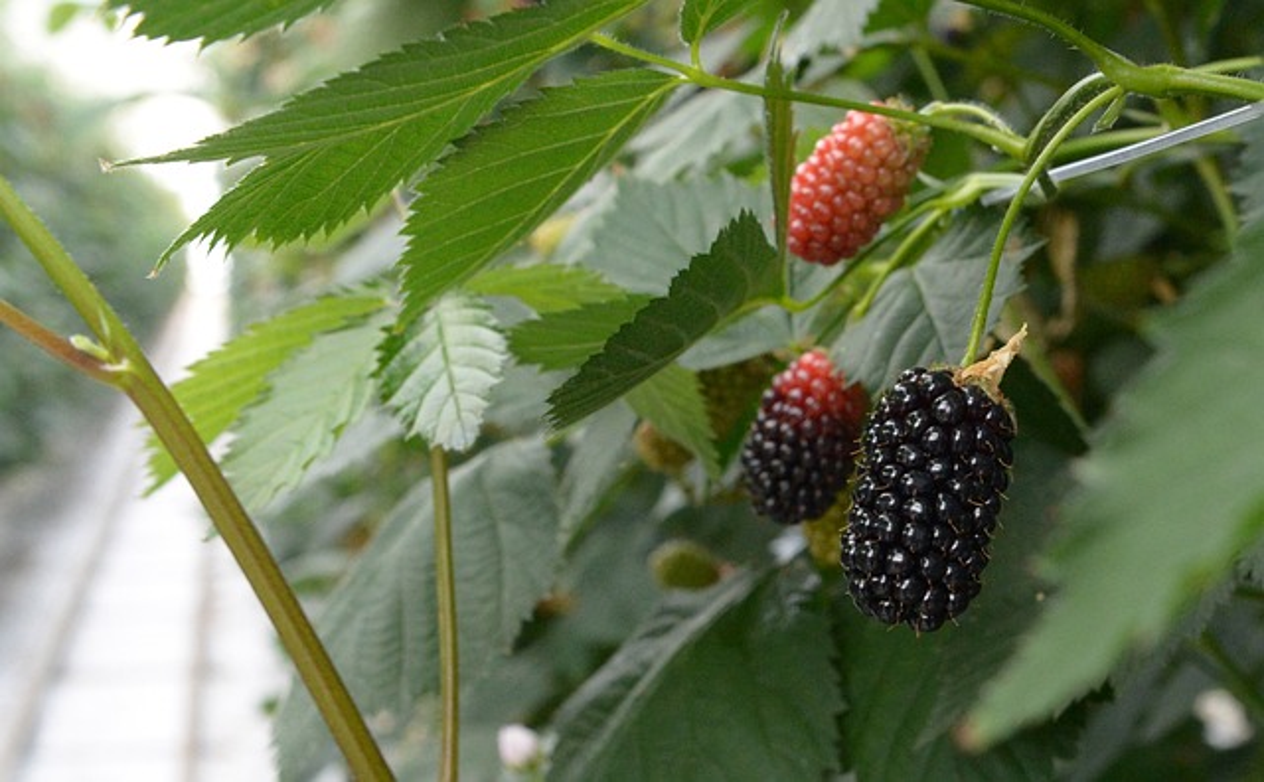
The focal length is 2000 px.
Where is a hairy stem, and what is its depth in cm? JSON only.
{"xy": [1018, 210], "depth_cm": 26.4}
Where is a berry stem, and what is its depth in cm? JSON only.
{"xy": [881, 109], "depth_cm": 28.3}
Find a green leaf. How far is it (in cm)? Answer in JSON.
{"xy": [520, 176], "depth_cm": 27.4}
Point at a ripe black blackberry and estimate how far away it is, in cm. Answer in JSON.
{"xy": [931, 494], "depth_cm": 24.8}
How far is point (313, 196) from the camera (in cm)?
27.9
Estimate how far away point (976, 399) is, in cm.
25.0
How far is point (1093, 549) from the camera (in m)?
0.163
